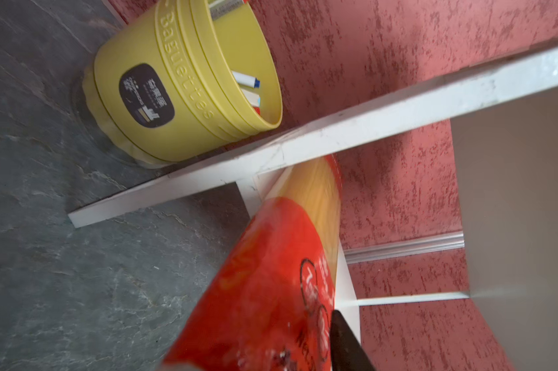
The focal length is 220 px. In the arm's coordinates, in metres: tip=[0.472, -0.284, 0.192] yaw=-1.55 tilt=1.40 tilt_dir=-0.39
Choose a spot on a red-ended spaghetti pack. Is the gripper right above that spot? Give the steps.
Red-ended spaghetti pack: pixel (252, 345)
Where the gripper would land: (44, 349)
Offset right in the image ≈ -0.037 m (measured parallel to the ground, though from here the point appears right of the landing spot)
Offset up in the image ≈ -0.010 m
Image right, in the arm's axes = (cos(yaw), sin(yaw)) = (cos(-1.55), sin(-1.55)) = (0.021, -1.000)
Image up, in the arm's axes = (-sin(yaw), cos(yaw)) = (1.000, 0.021)
Move = offset right × image right + offset up × image up = -0.037 × (0.021, -1.000) + (-0.010) × (1.000, 0.021) = (-0.011, 0.037) m
Target = tip + move = (0.472, -0.284) + (-0.011, 0.037) = (0.461, -0.247) m
Length of the move = √((-0.011)² + 0.037²) = 0.039 m
Lined up (within 0.02 m)? 0.039 ≥ 0.02, so no
